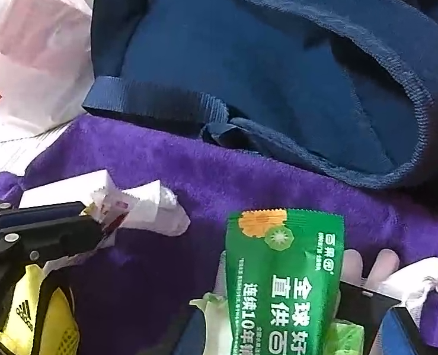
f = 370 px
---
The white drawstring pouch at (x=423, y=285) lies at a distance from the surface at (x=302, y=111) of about 14.3 centimetres.
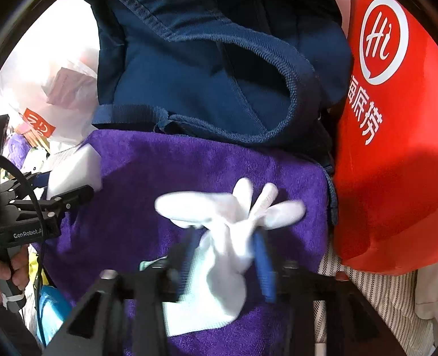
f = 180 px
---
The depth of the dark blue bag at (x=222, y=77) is 18.4 centimetres.
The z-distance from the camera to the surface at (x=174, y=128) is 18.4 centimetres.
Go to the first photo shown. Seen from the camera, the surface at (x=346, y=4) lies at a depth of 14.9 centimetres.
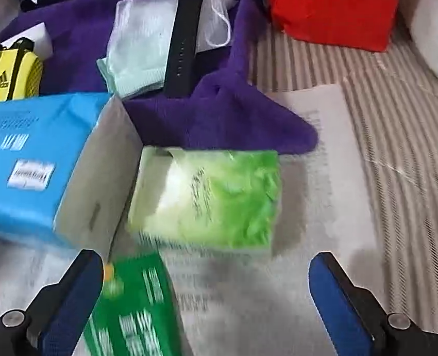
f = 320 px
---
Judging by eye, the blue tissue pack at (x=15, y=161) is 13.9 centimetres from the camera.
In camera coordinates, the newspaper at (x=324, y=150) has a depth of 19.1 centimetres.
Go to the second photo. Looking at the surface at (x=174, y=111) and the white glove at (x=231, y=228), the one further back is the surface at (x=174, y=111).
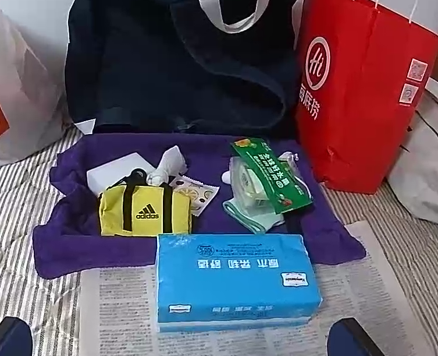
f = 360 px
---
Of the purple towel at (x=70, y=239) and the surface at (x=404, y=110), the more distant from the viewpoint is the surface at (x=404, y=110).
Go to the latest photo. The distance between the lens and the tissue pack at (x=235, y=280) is 31.6 centimetres.
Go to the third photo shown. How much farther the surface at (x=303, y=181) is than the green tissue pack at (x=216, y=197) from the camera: 2.6 centimetres.
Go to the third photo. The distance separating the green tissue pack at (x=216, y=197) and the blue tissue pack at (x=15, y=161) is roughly 10.7 centimetres.
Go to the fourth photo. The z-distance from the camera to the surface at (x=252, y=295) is 30.8 centimetres.
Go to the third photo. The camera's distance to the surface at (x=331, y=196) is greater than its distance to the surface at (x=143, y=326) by 3.4 centimetres.
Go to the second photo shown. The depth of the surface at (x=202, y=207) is 11.9 centimetres.
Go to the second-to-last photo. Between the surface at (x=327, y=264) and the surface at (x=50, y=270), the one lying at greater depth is the surface at (x=50, y=270).
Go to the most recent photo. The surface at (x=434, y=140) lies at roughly 48.9 centimetres from the camera.
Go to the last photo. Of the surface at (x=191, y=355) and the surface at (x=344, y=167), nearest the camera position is the surface at (x=191, y=355).
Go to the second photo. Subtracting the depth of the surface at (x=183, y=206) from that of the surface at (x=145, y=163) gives 7.9 centimetres.
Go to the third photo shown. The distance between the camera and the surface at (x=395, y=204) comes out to 16.7 centimetres.
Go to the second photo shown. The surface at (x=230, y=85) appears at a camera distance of 17.6 centimetres.
